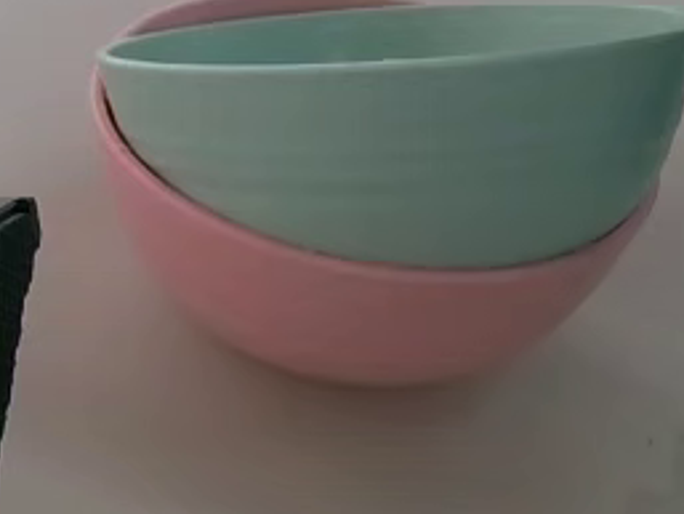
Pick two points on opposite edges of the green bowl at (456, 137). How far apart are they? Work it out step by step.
Actual size ~ 10.9 cm
Edges: (126, 137), (672, 137)
Apparent size = 672 - 126 = 546 px
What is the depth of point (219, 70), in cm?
19.3
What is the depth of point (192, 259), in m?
0.21
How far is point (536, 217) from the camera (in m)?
0.20
